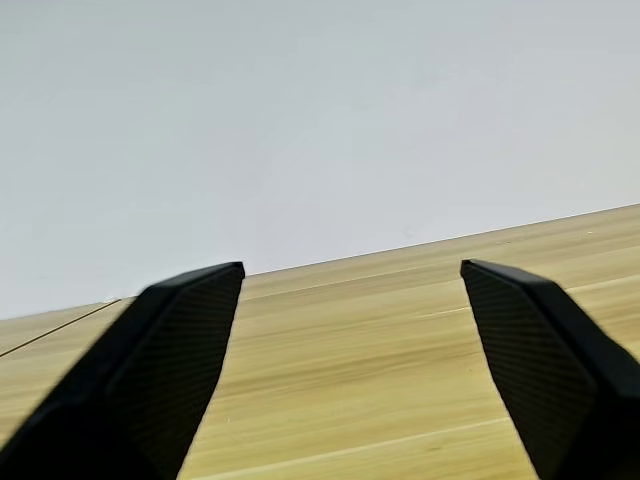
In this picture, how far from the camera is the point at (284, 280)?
65.6 centimeters
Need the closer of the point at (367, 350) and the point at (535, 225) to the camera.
the point at (367, 350)
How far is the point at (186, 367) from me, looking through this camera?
6.8 centimeters
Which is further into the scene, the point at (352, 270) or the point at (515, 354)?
the point at (352, 270)
